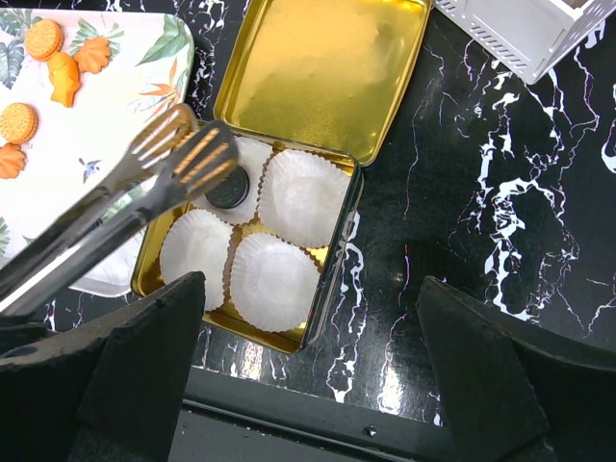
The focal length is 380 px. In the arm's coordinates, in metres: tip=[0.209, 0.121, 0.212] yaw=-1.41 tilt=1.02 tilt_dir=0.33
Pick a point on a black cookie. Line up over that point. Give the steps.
Black cookie: pixel (229, 190)
Going straight down, the gripper lands at: (369, 284)
Offset right in the picture ≈ -0.128 m
Offset up in the picture ≈ 0.090 m
Picture right, in the arm's axes = (cos(yaw), sin(yaw)) = (cos(-1.41), sin(-1.41)) = (0.160, -0.987)
Picture up, in the arm's axes = (-sin(yaw), cos(yaw)) = (0.987, 0.160)
Move = offset right × picture right + offset up × picture up = -0.128 × (0.160, -0.987) + 0.090 × (0.987, 0.160) = (0.068, 0.141) m
New position = tip + move = (0.209, 0.121) + (0.068, 0.141) = (0.277, 0.262) m
Length of the move = √(0.068² + 0.141²) = 0.157 m
Lined up already (within 0.02 m)? 0.157 ≥ 0.02, so no
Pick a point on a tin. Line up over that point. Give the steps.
Tin: pixel (339, 252)
Going straight down, the gripper lands at: (369, 284)
Offset right in the picture ≈ -0.022 m
Offset up in the picture ≈ 0.027 m
Picture right, in the arm's axes = (cos(yaw), sin(yaw)) = (cos(-1.41), sin(-1.41)) = (0.160, -0.987)
Picture up, in the arm's axes = (-sin(yaw), cos(yaw)) = (0.987, 0.160)
Move = offset right × picture right + offset up × picture up = -0.022 × (0.160, -0.987) + 0.027 × (0.987, 0.160) = (0.023, 0.026) m
New position = tip + move = (0.209, 0.121) + (0.023, 0.026) = (0.232, 0.147) m
Length of the move = √(0.023² + 0.026²) = 0.035 m
Lined up already (within 0.02 m)? 0.035 ≥ 0.02, so no
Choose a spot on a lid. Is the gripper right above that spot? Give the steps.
Lid: pixel (327, 67)
Going straight down, the gripper lands at: (369, 284)
Offset right in the picture ≈ -0.034 m
Offset up in the picture ≈ 0.207 m
Picture right, in the arm's axes = (cos(yaw), sin(yaw)) = (cos(-1.41), sin(-1.41)) = (0.160, -0.987)
Picture up, in the arm's axes = (-sin(yaw), cos(yaw)) = (0.987, 0.160)
Move = offset right × picture right + offset up × picture up = -0.034 × (0.160, -0.987) + 0.207 × (0.987, 0.160) = (0.199, 0.067) m
New position = tip + move = (0.209, 0.121) + (0.199, 0.067) = (0.408, 0.188) m
Length of the move = √(0.199² + 0.067²) = 0.210 m
Lined up (within 0.02 m)? 0.210 ≥ 0.02, so no
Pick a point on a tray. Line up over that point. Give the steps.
Tray: pixel (105, 107)
Going straight down, the gripper lands at: (369, 284)
Offset right in the picture ≈ -0.288 m
Offset up in the picture ≈ 0.198 m
Picture right, in the arm's axes = (cos(yaw), sin(yaw)) = (cos(-1.41), sin(-1.41)) = (0.160, -0.987)
Picture up, in the arm's axes = (-sin(yaw), cos(yaw)) = (0.987, 0.160)
Move = offset right × picture right + offset up × picture up = -0.288 × (0.160, -0.987) + 0.198 × (0.987, 0.160) = (0.149, 0.316) m
New position = tip + move = (0.209, 0.121) + (0.149, 0.316) = (0.358, 0.437) m
Length of the move = √(0.149² + 0.316²) = 0.349 m
Lined up already (within 0.02 m)? 0.349 ≥ 0.02, so no
